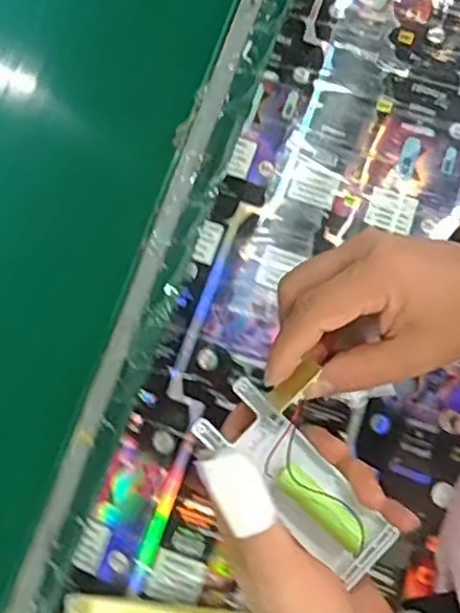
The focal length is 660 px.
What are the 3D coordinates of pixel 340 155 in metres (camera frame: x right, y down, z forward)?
(0.096, -0.132, 0.571)

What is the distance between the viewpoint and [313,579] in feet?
0.913

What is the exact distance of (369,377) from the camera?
1.068 ft

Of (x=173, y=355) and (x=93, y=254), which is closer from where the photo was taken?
(x=173, y=355)

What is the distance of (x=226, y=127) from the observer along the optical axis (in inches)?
22.47

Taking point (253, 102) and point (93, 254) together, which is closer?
point (253, 102)

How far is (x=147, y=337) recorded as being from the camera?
1.763ft

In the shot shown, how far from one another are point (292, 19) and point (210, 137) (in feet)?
0.447

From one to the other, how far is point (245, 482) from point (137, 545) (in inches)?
10.45

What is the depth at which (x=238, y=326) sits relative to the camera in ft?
1.775

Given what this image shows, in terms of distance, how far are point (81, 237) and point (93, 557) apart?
0.632 m

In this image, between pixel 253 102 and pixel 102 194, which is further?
pixel 102 194

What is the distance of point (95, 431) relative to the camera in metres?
0.530

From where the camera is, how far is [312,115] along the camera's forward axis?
0.574 meters

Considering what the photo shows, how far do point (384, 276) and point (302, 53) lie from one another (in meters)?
0.349

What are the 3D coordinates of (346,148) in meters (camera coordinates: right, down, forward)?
(0.102, -0.139, 0.572)

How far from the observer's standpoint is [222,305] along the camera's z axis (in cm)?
54.2

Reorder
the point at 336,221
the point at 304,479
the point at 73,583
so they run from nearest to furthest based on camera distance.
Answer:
the point at 304,479, the point at 73,583, the point at 336,221

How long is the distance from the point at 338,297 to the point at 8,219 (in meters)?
0.802

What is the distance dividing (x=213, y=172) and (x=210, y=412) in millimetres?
203

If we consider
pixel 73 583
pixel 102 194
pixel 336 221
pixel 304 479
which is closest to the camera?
pixel 304 479

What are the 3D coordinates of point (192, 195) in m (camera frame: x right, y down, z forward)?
(-0.032, -0.096, 0.561)

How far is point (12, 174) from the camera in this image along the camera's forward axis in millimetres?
939
